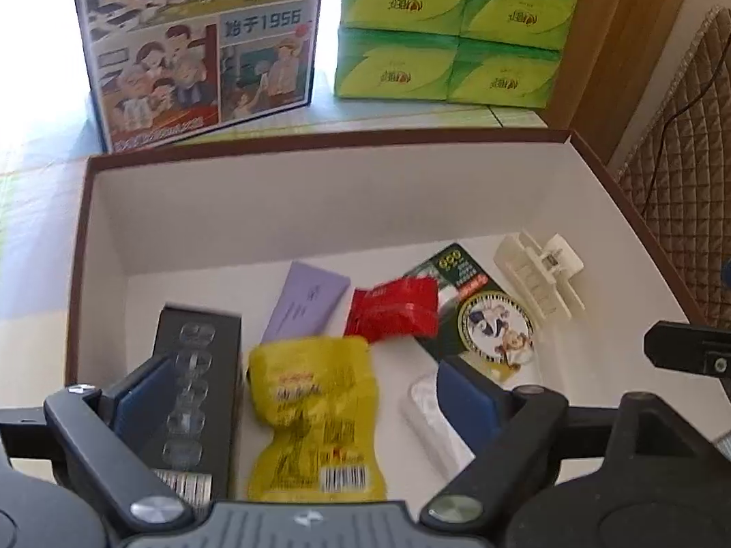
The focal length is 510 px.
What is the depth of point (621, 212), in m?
0.300
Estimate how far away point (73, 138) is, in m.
0.470
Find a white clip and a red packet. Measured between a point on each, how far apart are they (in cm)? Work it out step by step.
White clip: at (539, 271), depth ≈ 34.7 cm
Red packet: at (395, 309), depth ≈ 32.2 cm
Offset across the image ≈ 11.7 cm
Depth offset = 34.7 − 32.2 = 2.5 cm
Straight-line distance = √(offset across the image² + depth offset²) = √(11.7² + 2.5²) = 12.0 cm
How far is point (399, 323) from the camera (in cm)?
32.3
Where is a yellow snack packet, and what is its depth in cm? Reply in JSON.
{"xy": [316, 388], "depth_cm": 29.4}
